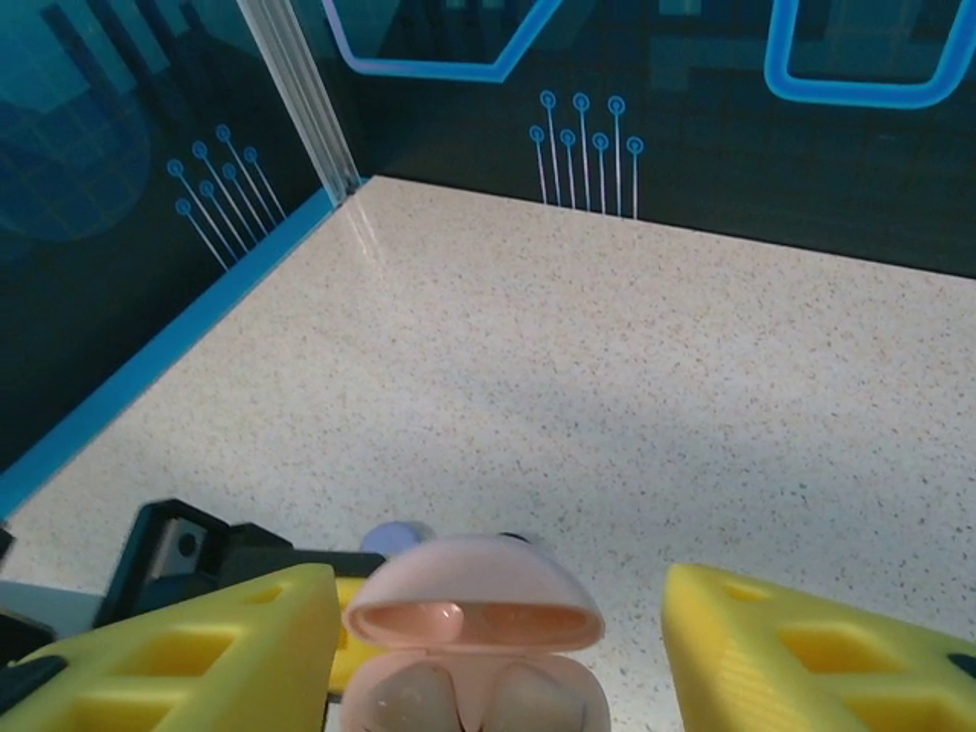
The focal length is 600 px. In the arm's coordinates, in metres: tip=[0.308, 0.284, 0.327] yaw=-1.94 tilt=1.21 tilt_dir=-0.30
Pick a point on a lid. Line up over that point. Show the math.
Lid: pixel (479, 593)
Spot straight below the gripper: (514, 626)
Offset right in the image ~ -0.005 m
Offset up in the image ~ 0.004 m
Image right, in the arm's axes = (cos(yaw), sin(yaw)) = (cos(-1.94), sin(-1.94)) = (-0.361, -0.933)
Image up, in the arm's axes = (-sin(yaw), cos(yaw)) = (0.933, -0.361)
Move = offset right * image right + offset up * image up = -0.005 * (-0.361, -0.933) + 0.004 * (0.933, -0.361) = (0.006, 0.003) m
Goal = tip + move = (0.308, 0.284) + (0.006, 0.003) = (0.314, 0.287) m
Distance to move = sqrt(0.006**2 + 0.003**2) = 0.007 m
Already lined up (within 0.02 m)? 0.007 < 0.02, so yes
